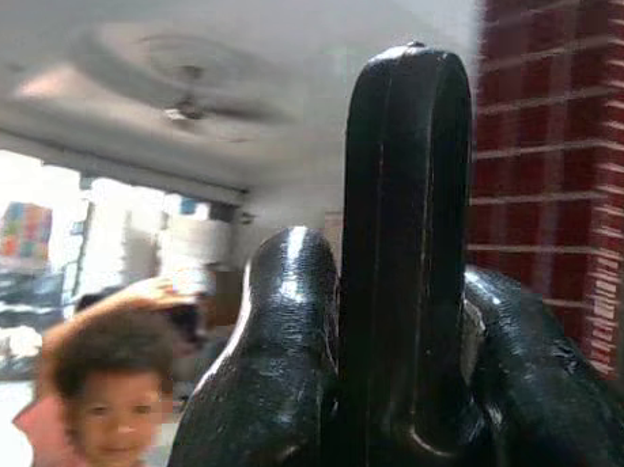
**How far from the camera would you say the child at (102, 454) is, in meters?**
about 0.887 m

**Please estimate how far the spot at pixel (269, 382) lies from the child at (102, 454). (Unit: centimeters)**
about 94.8 cm

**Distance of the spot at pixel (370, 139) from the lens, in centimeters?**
about 7.0 cm

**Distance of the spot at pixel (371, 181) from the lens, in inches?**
about 2.7 in

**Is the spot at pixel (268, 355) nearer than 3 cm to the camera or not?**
no

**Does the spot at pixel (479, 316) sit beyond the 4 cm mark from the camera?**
yes

